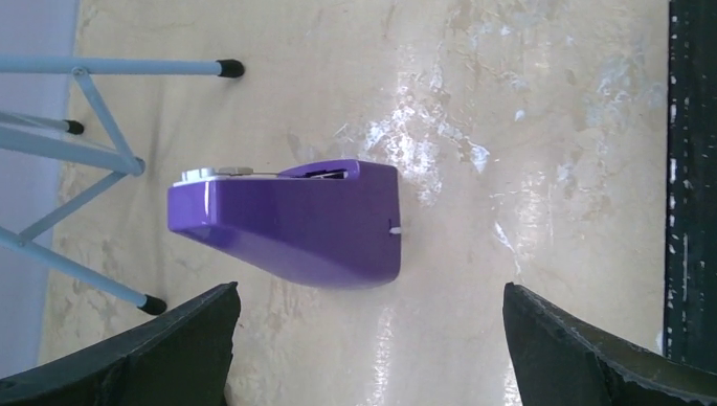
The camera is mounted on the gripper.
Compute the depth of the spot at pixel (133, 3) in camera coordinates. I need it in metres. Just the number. 0.605
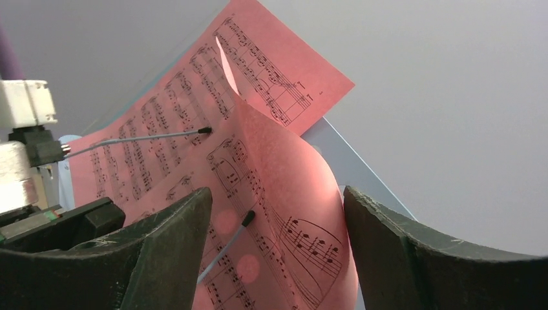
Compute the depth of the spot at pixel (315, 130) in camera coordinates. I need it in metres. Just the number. 0.226
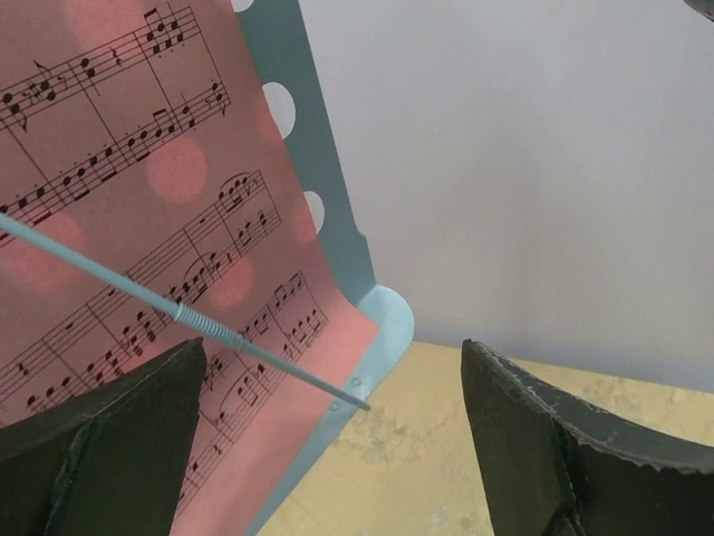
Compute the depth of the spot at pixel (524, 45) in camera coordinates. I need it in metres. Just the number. 0.512
